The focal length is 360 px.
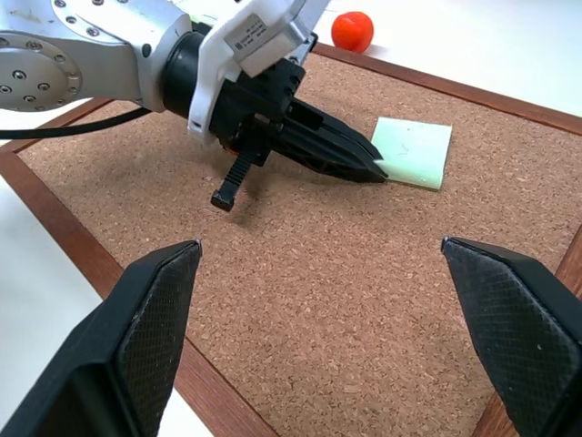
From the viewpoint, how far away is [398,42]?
369 millimetres

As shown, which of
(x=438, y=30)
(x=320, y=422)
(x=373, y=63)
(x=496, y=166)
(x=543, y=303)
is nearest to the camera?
(x=543, y=303)

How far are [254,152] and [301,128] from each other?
31 mm

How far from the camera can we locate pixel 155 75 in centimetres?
19.7

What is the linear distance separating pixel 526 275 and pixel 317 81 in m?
0.275

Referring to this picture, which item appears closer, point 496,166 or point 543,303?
point 543,303

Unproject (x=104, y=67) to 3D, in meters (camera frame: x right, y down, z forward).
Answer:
(-0.097, -0.080, 0.188)

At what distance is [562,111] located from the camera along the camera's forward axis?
0.882ft

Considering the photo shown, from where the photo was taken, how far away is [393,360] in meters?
0.156

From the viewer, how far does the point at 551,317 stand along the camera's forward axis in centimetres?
6.3

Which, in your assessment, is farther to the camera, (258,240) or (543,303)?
(258,240)

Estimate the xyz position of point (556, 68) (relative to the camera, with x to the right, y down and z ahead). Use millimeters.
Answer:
(234, -131, 307)

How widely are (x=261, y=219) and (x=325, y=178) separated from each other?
0.051 meters

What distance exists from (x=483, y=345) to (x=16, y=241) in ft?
0.866

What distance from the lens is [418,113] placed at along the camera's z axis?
0.267 meters

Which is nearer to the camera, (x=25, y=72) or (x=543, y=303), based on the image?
(x=543, y=303)

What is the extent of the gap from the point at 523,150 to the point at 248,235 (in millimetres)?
186

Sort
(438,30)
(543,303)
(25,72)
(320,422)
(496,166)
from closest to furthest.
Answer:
1. (543,303)
2. (320,422)
3. (25,72)
4. (496,166)
5. (438,30)

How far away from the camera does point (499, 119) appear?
0.254 meters

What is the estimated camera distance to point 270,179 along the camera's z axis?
0.777 ft

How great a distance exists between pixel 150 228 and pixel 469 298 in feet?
0.604

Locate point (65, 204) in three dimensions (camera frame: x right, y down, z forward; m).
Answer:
(-0.152, -0.010, 0.244)

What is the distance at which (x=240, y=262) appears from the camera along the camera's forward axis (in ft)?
0.647
